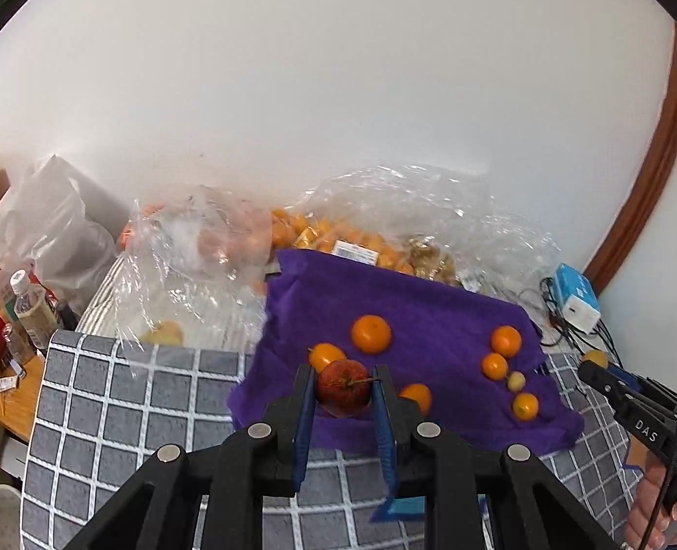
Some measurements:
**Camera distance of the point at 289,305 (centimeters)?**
28.7 cm.

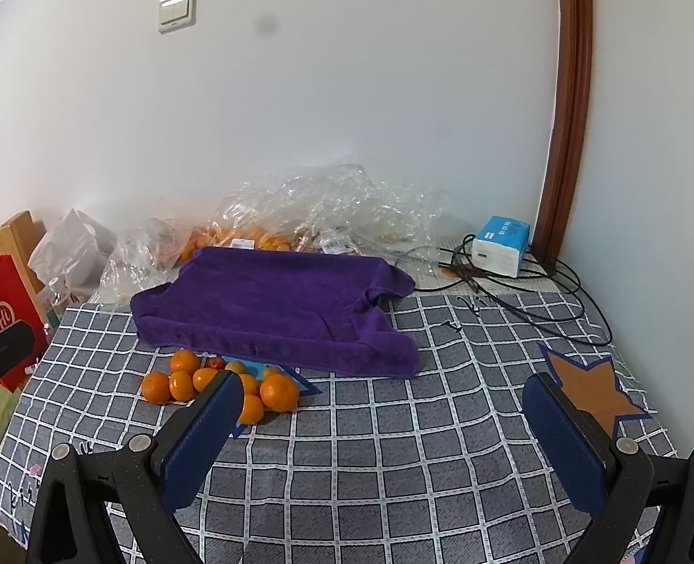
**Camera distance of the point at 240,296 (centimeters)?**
49.8 cm.

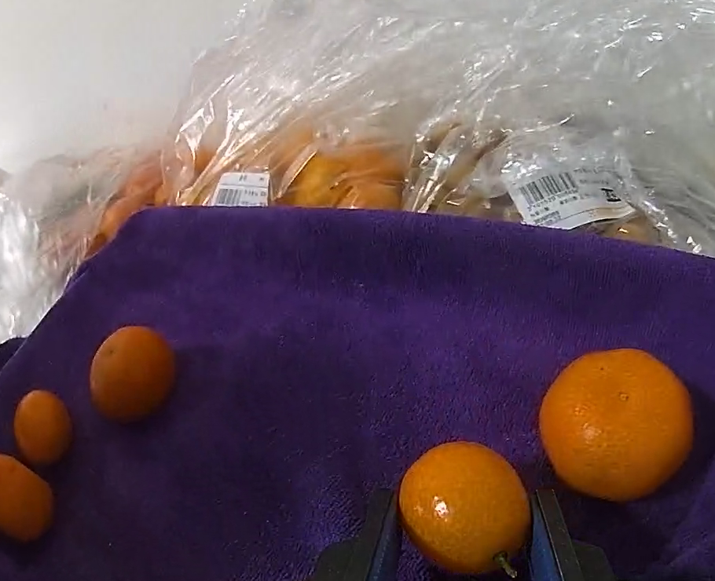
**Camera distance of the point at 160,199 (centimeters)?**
32.8 cm.

